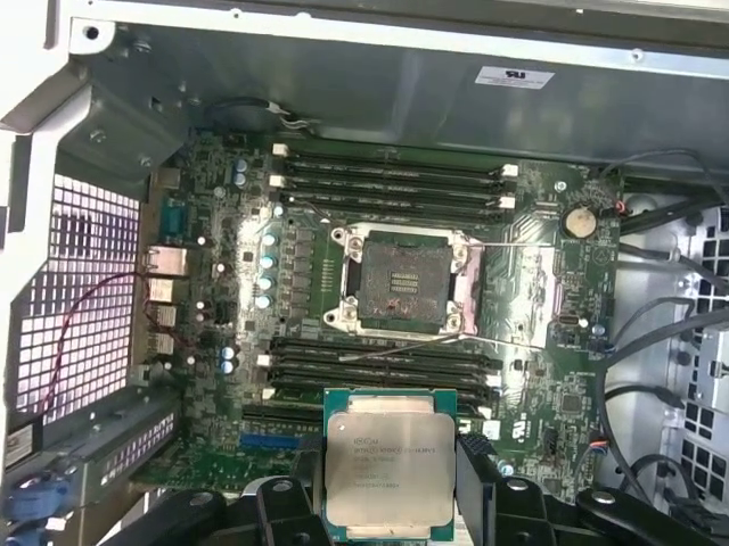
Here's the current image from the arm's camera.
**Question:** How far is the black-framed square socket near (x=402, y=283) away from the cpu near (x=390, y=464) in centimeters?
**Answer:** Estimated: 16.4 cm.

**Question:** Is the black-framed square socket more than 5.2 cm in width? (Y/N)
**Answer:** Y

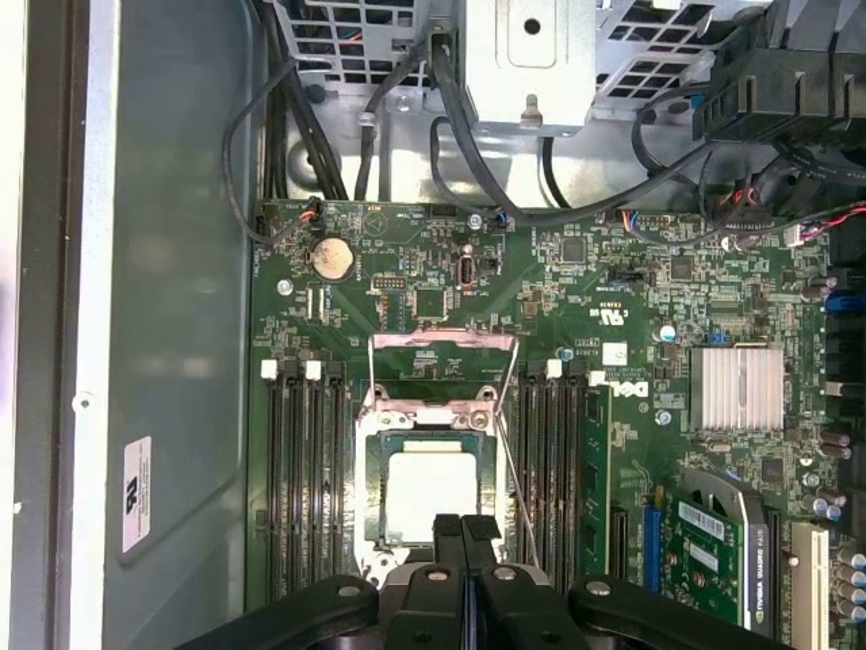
**Question:** How far is the heatsink near (x=738, y=387) away from the cpu near (x=433, y=494) in centimeters?
**Answer:** Estimated: 16.6 cm.

**Question:** Is the heatsink more than 2 cm in width? (Y/N)
**Answer:** Y

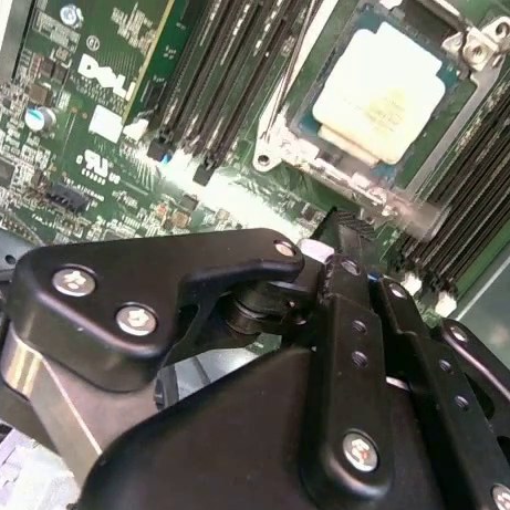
**Question:** Is the cpu more than 1.9 cm in width? (Y/N)
**Answer:** Y

